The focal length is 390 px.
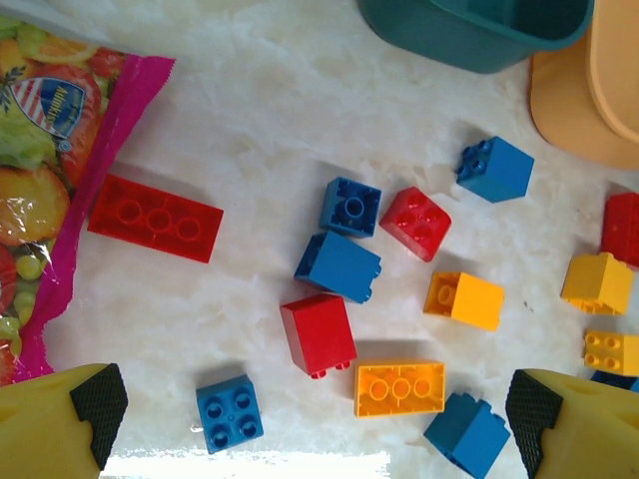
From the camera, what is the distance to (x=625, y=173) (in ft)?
1.20

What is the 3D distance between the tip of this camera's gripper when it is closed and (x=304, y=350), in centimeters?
13.1

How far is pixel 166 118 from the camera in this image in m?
0.24

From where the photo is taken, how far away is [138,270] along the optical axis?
227 millimetres

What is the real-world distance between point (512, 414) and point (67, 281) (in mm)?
190

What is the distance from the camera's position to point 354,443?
260 mm

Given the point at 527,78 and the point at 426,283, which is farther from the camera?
the point at 527,78

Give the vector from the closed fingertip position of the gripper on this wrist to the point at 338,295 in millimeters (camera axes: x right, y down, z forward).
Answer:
(15, -2, 144)

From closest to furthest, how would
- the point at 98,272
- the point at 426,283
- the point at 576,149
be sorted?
the point at 98,272
the point at 426,283
the point at 576,149

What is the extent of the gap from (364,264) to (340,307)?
30 millimetres

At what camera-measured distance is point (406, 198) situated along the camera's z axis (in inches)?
10.50

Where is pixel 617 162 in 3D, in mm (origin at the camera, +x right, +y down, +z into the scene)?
(258, -68, 329)

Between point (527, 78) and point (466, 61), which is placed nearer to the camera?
point (466, 61)

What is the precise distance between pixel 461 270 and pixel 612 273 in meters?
0.12

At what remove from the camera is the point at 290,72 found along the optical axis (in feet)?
0.88

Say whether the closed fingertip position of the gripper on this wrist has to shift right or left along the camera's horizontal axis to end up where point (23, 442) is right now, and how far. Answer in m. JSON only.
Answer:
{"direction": "left", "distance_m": 0.048}

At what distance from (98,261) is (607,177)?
0.42 m

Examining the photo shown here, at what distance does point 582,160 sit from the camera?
0.35m

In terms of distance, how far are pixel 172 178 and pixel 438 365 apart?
208mm

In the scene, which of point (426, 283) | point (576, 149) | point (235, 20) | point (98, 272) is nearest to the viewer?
point (98, 272)

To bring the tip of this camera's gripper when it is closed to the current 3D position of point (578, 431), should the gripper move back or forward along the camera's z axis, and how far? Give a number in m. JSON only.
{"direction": "back", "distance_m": 0.023}

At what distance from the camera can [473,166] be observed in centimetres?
28.4

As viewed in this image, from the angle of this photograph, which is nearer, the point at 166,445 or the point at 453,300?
the point at 166,445

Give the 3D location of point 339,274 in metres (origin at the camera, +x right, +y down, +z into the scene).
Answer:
(0.016, 0.019, 0.233)

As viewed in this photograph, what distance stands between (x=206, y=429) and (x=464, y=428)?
165mm

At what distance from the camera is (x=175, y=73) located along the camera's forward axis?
0.796ft

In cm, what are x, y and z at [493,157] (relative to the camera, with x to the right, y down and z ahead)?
(12.8, -6.1, 27.7)
